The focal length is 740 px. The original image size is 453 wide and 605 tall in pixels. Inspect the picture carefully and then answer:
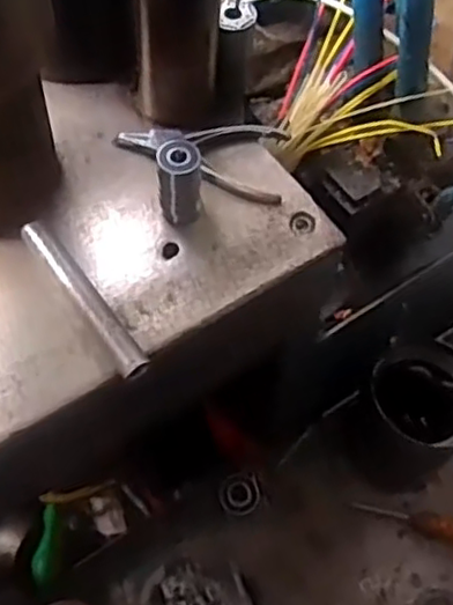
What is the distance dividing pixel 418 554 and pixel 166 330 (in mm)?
528

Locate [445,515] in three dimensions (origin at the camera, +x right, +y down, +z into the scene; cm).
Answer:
(25.2, 24.4, 92.0)

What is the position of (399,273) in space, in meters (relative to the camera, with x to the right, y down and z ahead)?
(0.180, -0.032, 0.797)

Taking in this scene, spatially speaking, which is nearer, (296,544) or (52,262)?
(52,262)

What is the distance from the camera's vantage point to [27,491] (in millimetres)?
835

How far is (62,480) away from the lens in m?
0.85

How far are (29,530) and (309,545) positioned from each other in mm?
315

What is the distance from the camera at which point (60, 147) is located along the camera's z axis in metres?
0.59

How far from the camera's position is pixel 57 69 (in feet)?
2.00

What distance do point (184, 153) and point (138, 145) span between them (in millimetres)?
82

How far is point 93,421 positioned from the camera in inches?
33.59

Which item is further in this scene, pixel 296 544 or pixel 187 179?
pixel 296 544

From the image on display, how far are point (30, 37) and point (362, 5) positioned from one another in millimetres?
342

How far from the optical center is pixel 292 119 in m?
0.68

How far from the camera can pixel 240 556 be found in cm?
87.2

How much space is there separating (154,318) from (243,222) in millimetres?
105

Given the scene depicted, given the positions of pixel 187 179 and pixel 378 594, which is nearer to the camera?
pixel 187 179

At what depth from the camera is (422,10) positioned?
22.67 inches

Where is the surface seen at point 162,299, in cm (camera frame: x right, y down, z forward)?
(-4.6, -0.3, 53.0)

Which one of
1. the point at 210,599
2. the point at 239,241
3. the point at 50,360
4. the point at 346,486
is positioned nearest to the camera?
the point at 50,360

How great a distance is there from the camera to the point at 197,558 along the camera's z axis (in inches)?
34.22

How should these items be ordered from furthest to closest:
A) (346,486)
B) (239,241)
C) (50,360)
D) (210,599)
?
(346,486) > (210,599) > (239,241) > (50,360)

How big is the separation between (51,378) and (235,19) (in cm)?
31.4
